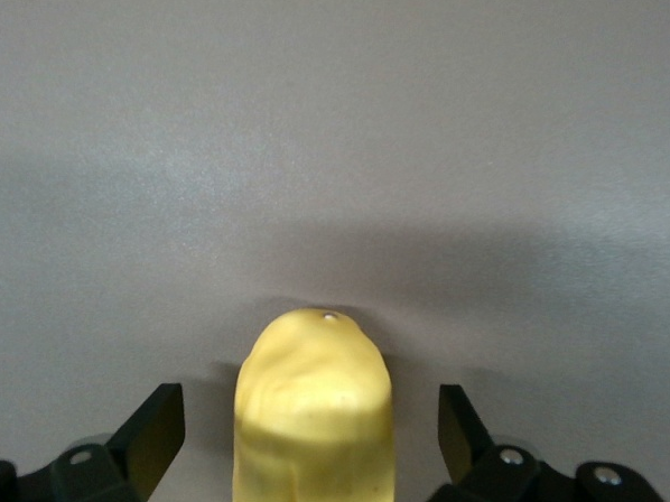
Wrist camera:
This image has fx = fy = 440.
Operator: Looking at this photo, is the point at 14,166 or the potato at 314,411 farther from where the picture was taken?
Robot: point at 14,166
Operator: I'd like the distance from the camera to the point at 512,44. Measure in inches. Digits only.
Robot: 6.0
Operator: dist the potato at 314,411 to the point at 14,166? Measure in inches. Digits only.
Robot: 5.8
Operator: Tell me the depth offset from the point at 146,477 to the point at 390,201. Measure in inches. Digits only.
Robot: 1.4
Operator: Distance of the point at 644,87 from the lens? Measure in inches. Digits only.
Robot: 5.9
Operator: Looking at this photo, what's the depth of the point at 155,279? Measure in inches. Digits only.
Robot: 6.5
